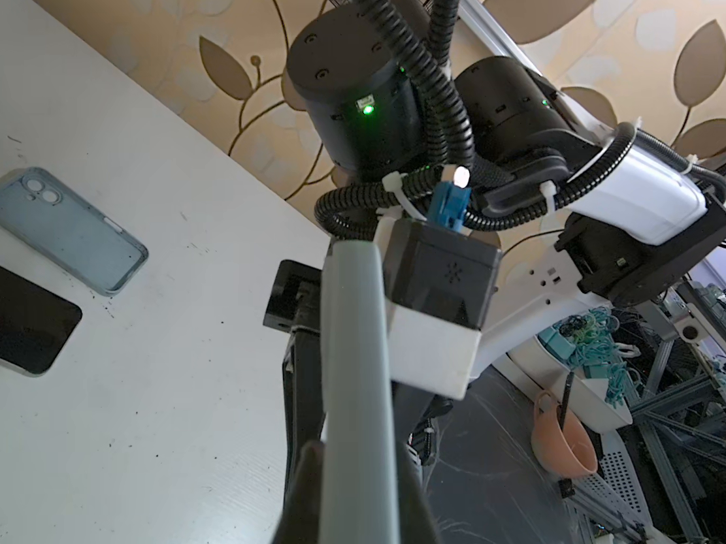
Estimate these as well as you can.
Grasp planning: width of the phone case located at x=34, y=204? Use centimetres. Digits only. 7.3
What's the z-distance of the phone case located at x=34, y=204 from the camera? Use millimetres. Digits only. 454
